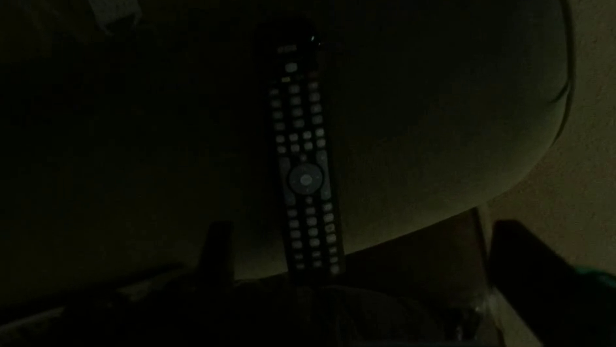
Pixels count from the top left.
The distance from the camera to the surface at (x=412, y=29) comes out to 0.37 metres.
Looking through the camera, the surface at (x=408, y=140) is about 0.40 metres away.
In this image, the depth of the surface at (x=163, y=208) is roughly 0.39 metres.
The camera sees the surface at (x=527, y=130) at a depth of 0.41 metres.
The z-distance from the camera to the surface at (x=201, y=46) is 0.36 metres.
